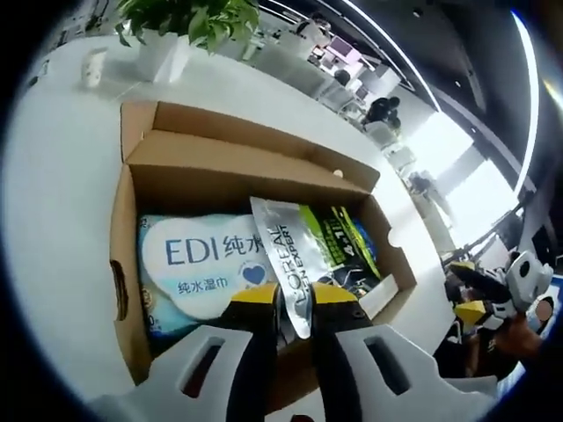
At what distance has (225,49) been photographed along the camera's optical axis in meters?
1.911

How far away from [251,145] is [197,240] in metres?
0.209

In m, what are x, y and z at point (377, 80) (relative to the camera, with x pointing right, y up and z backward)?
(1.810, 2.545, -2.898)

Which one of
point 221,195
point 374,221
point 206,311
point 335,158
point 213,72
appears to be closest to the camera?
point 206,311

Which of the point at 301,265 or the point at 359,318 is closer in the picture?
the point at 359,318

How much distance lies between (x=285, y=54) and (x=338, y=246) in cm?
105.2

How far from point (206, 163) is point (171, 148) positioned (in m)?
0.049

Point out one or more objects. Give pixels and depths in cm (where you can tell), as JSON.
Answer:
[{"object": "white-and-blue EDI wipes pack", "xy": [197, 264], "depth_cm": 10.5}, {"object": "black-and-green packet", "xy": [347, 246], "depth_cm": 19.7}, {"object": "open cardboard shoe box", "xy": [237, 145]}]

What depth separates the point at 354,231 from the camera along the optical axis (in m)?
0.226

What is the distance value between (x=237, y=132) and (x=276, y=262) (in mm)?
211

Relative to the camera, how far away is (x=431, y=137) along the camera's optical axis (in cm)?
389.2

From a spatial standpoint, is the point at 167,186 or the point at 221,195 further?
the point at 221,195

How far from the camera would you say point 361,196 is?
9.91 inches

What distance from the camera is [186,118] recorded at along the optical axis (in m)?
0.206

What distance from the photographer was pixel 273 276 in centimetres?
12.8

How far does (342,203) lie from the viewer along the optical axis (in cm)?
23.9

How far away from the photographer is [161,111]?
17.9 cm

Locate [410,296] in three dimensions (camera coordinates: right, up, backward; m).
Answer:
(0.142, -0.109, -0.166)
